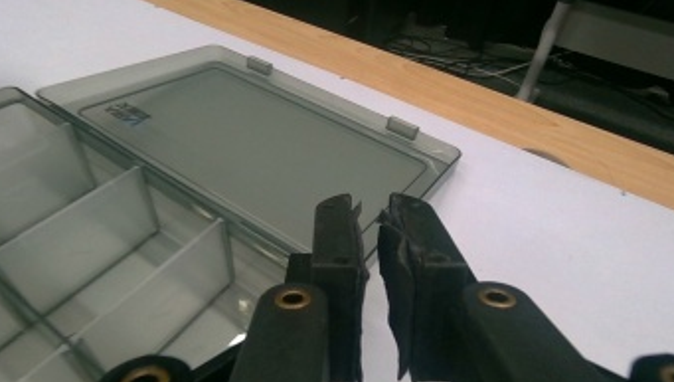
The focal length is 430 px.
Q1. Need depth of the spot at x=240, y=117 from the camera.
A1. 27.3 cm

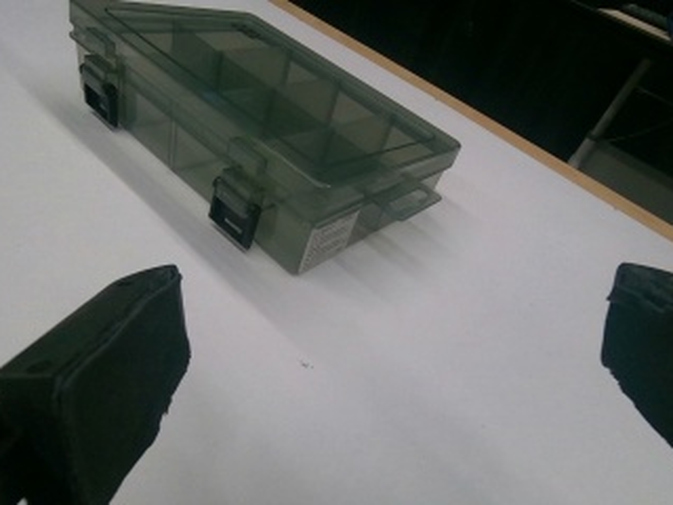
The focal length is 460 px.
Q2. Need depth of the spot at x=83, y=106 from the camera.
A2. 27.4 cm

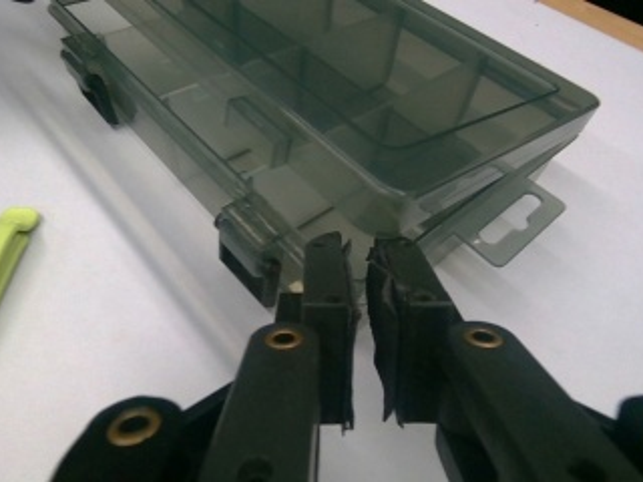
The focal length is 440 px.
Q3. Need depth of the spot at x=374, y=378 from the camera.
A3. 14.0 cm

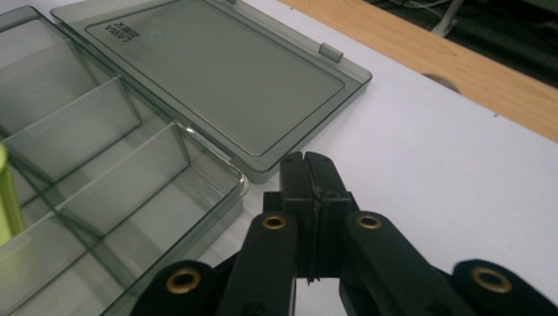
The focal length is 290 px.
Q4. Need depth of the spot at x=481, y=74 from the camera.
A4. 27.4 cm

